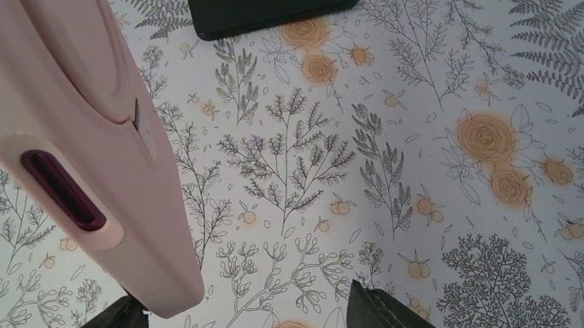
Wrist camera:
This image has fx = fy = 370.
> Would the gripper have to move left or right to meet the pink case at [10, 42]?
Left.
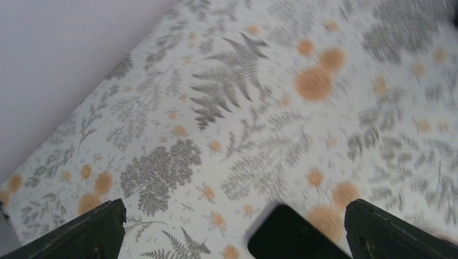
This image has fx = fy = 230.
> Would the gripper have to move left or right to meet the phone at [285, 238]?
Right.
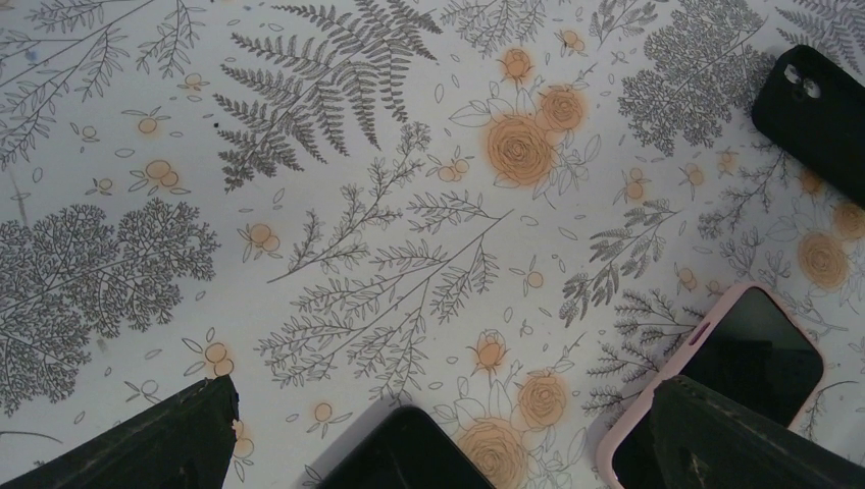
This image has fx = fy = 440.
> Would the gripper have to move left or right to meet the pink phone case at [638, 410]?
Right.
